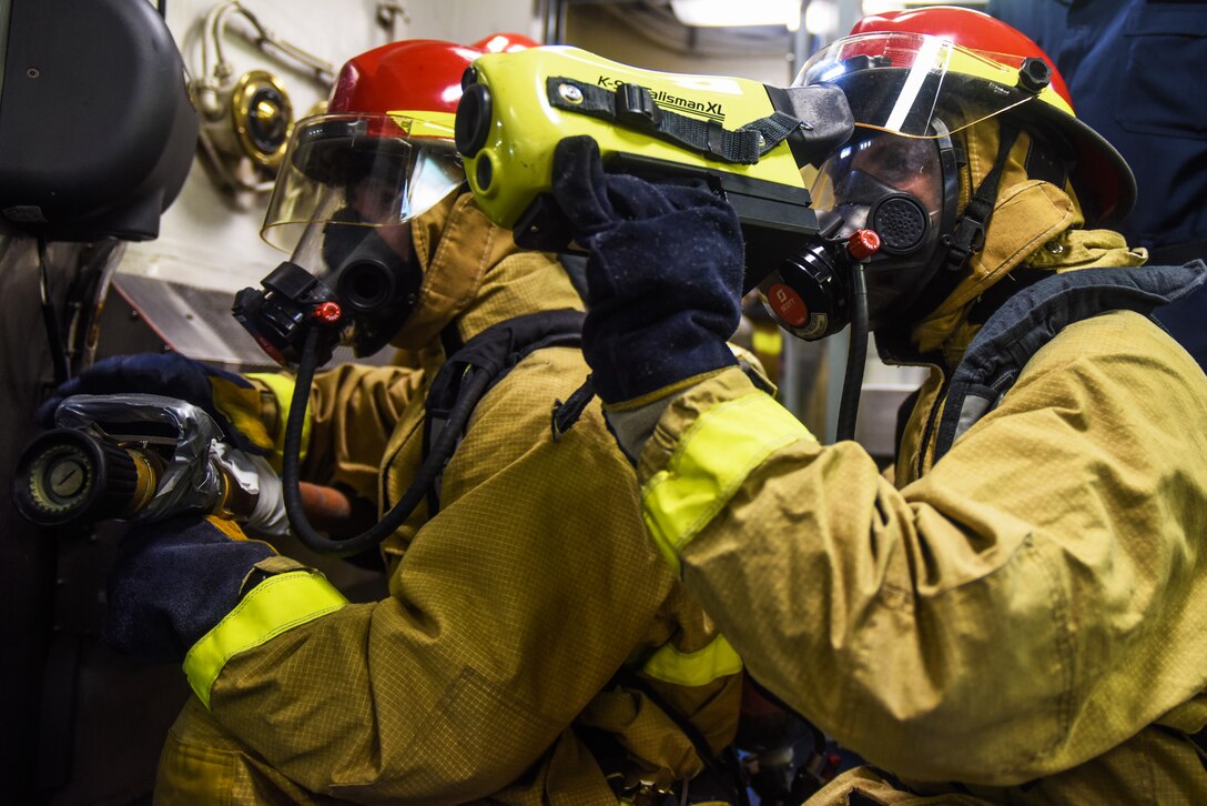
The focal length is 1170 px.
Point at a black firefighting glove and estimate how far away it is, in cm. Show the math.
Position in the image: (649, 274)
Edges: (591, 139), (683, 383)
Apparent size = sqrt((683 - 591)^2 + (383 - 139)^2) = 261 px
Physical size ≈ 16.2 cm
Distance = focal length * physical size / apparent size = 1170 * 16.2 / 261 = 72.6 cm
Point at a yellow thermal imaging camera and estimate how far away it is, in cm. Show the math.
Position in the image: (645, 140)
Edges: (456, 122), (840, 144)
Apparent size = sqrt((840 - 456)^2 + (144 - 122)^2) = 385 px
Physical size ≈ 26.1 cm
Distance = focal length * physical size / apparent size = 1170 * 26.1 / 385 = 79.3 cm
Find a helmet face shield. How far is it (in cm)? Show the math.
Position in the image: (919, 82)
Edges: (800, 70), (1066, 104)
Apparent size = sqrt((1066 - 800)^2 + (104 - 70)^2) = 268 px
Physical size ≈ 21.1 cm
Distance = focal length * physical size / apparent size = 1170 * 21.1 / 268 = 92.1 cm
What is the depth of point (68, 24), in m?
1.002
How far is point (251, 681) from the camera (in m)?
0.873
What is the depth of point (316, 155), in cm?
113.7
